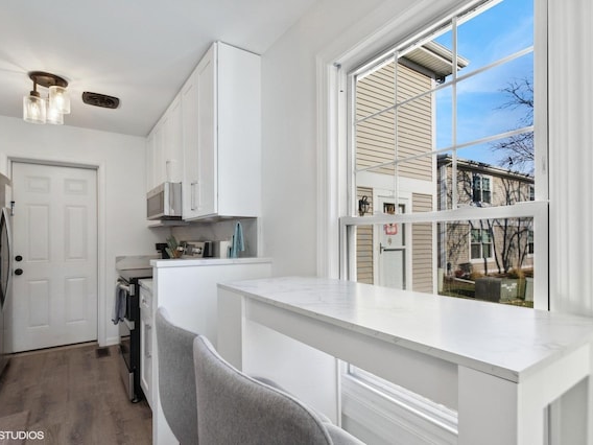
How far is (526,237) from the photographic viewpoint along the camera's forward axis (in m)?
1.07

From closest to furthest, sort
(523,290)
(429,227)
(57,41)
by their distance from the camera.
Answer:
(523,290)
(429,227)
(57,41)

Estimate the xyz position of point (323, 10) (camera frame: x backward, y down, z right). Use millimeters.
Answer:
(-1768, -1102, 137)

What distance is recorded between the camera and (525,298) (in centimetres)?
108

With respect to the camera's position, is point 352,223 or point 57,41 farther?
point 57,41

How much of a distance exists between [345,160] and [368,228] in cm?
37

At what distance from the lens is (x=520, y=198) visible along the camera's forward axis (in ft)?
3.57

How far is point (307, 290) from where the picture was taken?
52.1 inches

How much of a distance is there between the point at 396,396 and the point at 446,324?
0.80 m

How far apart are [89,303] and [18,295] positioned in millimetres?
666

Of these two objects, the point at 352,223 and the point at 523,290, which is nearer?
the point at 523,290

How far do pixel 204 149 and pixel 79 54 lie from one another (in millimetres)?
1034

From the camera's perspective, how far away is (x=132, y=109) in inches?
127

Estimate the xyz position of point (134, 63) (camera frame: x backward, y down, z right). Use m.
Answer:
(-2.38, -1.13, -1.15)

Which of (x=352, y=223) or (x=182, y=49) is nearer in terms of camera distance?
(x=352, y=223)

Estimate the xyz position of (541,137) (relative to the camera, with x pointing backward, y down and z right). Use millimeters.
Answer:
(-1009, -250, 720)

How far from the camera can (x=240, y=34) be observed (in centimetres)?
207

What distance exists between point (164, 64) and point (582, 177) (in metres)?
2.48

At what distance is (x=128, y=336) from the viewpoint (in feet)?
8.42

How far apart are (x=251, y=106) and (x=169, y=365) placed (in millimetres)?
1778

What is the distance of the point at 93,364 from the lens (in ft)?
10.6

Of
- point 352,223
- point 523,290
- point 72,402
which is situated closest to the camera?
point 523,290

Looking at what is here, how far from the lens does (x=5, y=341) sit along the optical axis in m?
3.31
